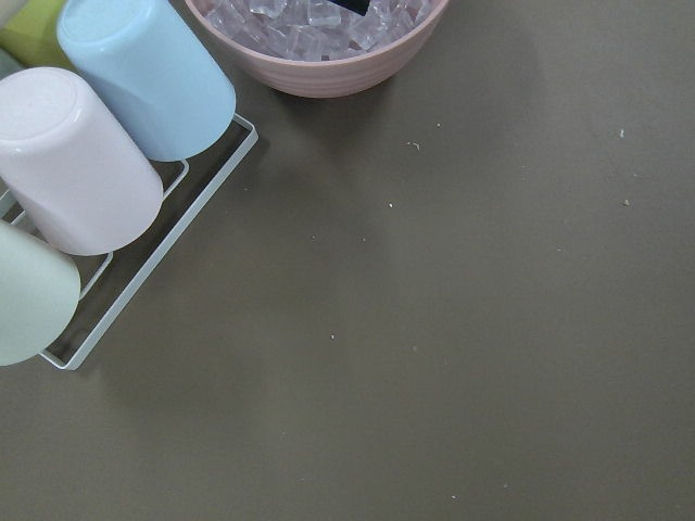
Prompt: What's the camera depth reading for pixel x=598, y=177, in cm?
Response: 39.5 cm.

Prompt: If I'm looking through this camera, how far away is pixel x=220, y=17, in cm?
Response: 35.9 cm.

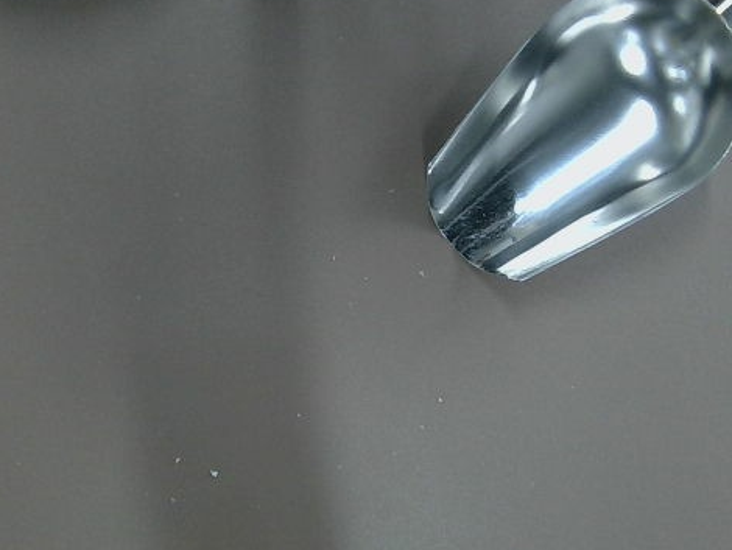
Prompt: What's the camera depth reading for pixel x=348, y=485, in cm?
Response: 35.6 cm.

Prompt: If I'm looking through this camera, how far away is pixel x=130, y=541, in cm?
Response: 36.2 cm.

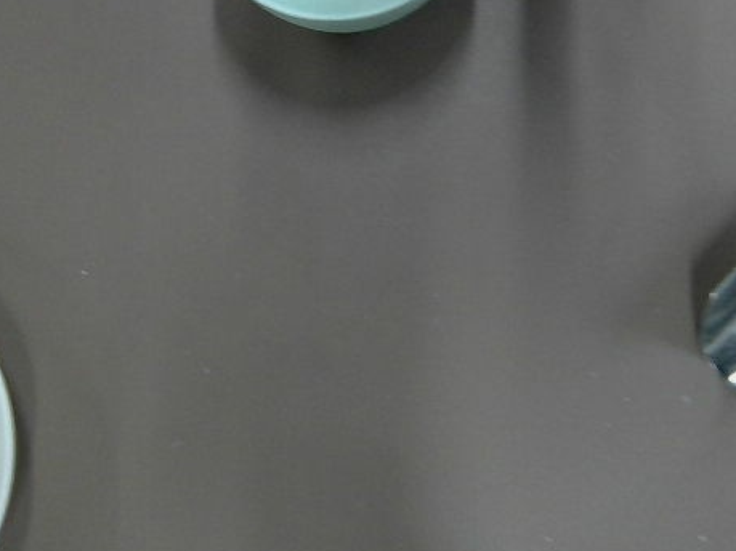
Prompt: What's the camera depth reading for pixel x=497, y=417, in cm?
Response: 35.5 cm.

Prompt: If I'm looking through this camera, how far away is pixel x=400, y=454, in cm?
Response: 35.8 cm.

